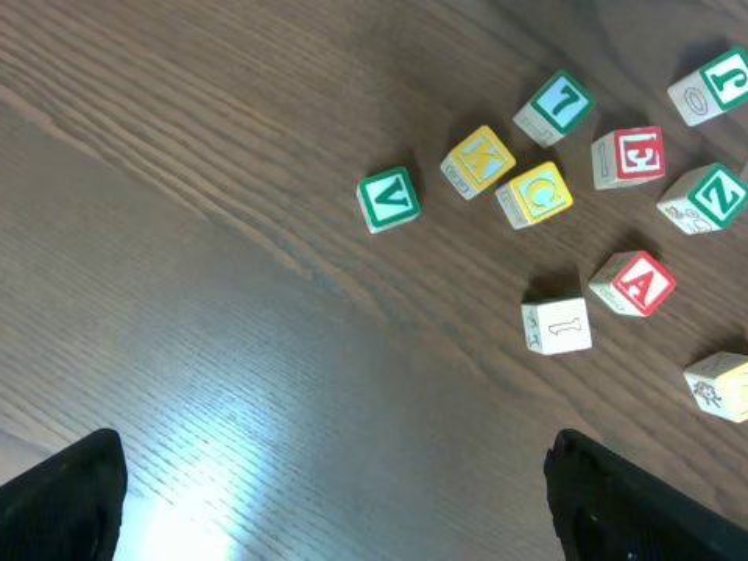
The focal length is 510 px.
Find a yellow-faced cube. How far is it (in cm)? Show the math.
Pixel: (477, 162)
Opposite edges: (452, 183), (502, 142)
Size in the image = √((502 - 452)² + (183 - 142)²) = 65 px
Physical size ≈ 3.8 cm
Depth = focal length × physical size / size in the image = 510 × 3.8 / 65 = 29.8 cm
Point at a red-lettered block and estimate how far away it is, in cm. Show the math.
Pixel: (633, 282)
Opposite edges: (608, 261), (657, 306)
Size in the image = √((657 - 608)² + (306 - 261)²) = 67 px
Physical size ≈ 3.9 cm
Depth = focal length × physical size / size in the image = 510 × 3.9 / 67 = 29.7 cm
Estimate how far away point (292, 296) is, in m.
0.334
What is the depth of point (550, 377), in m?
0.330
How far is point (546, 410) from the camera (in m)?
0.330
